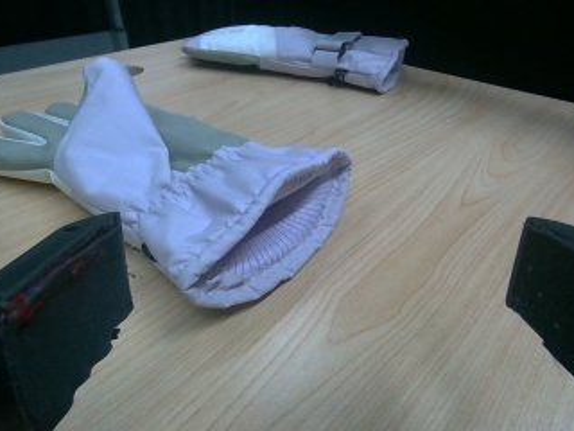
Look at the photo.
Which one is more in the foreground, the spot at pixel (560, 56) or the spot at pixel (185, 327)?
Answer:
spot at pixel (185, 327)
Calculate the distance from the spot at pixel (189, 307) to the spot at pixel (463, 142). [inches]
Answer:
9.4
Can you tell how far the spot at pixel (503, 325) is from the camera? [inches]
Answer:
6.3
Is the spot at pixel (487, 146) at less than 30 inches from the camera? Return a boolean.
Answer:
True
